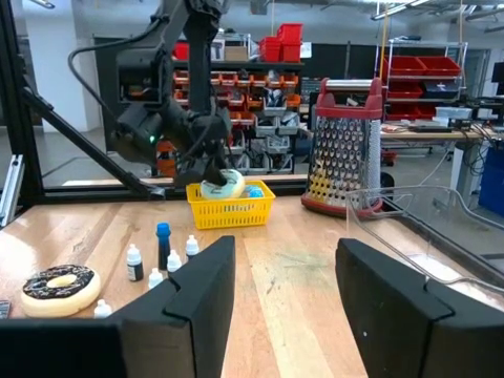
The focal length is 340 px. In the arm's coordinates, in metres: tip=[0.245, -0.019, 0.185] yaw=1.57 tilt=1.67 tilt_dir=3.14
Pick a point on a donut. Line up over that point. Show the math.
Donut: at (62, 289)
Where the gripper would land: below the picture
Gap right in the picture ≈ -0.218 m
Gap up in the picture ≈ 0.232 m
Picture right, in the arm's axes = (cos(yaw), sin(yaw)) = (cos(1.57), sin(1.57)) = (0.001, 1.000)
Picture up, in the arm's axes = (-sin(yaw), cos(yaw)) = (-1.000, 0.001)
Move = gap right · picture right + gap up · picture up = -0.218 · (0.001, 1.000) + 0.232 · (-1.000, 0.001) = (-0.232, -0.218) m
Goal = tip + move = (0.245, -0.019) + (-0.232, -0.218) = (0.013, -0.237) m
Length of the move = √((-0.232)² + (-0.218)²) = 0.318 m
Already lined up (within 0.02 m)? 0.318 ≥ 0.02, so no
